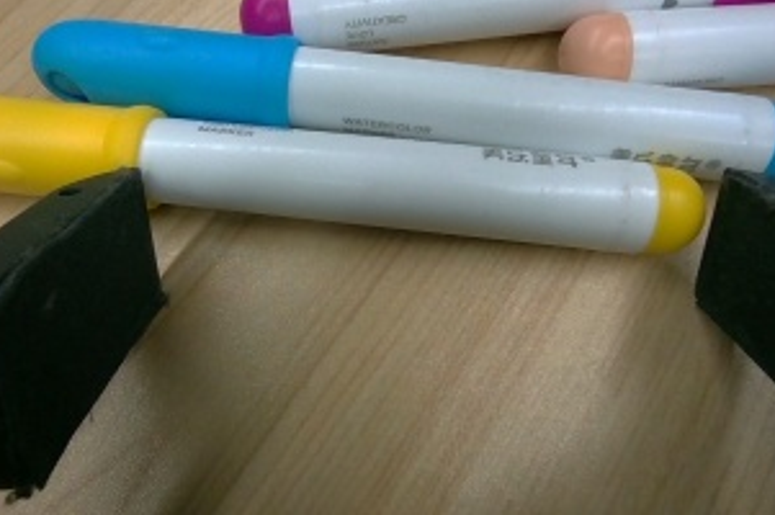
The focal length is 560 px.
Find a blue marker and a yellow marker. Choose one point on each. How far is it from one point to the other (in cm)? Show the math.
Blue marker: at (420, 101), depth ≈ 9.3 cm
Yellow marker: at (292, 173), depth ≈ 8.7 cm
Difference across the image ≈ 2.4 cm
Depth difference = 9.3 - 8.7 = 0.6 cm
Distance = √(difference across the image² + depth difference²) = √(2.4² + 0.6²) = 2.5 cm
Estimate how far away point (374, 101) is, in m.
0.09
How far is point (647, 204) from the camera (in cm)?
8.6
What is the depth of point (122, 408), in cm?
8.7
